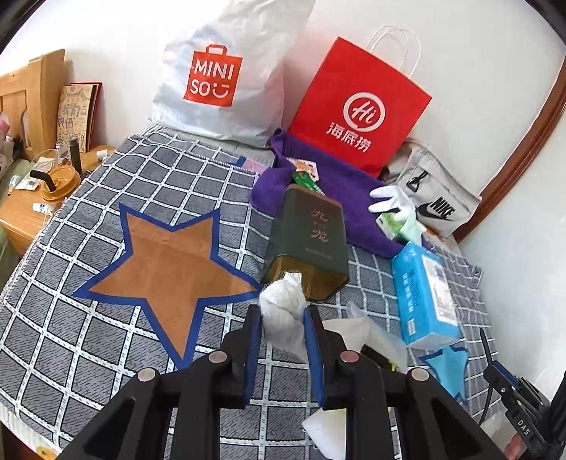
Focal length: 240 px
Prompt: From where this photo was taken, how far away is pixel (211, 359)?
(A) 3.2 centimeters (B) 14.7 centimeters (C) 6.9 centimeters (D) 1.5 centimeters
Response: C

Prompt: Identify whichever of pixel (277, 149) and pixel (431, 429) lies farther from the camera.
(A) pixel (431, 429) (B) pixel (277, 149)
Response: B

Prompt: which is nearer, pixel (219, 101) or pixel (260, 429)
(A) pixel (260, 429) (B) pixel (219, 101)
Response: A

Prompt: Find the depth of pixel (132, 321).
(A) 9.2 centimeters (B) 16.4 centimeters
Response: B

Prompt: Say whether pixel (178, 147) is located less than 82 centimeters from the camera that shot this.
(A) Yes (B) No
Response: A

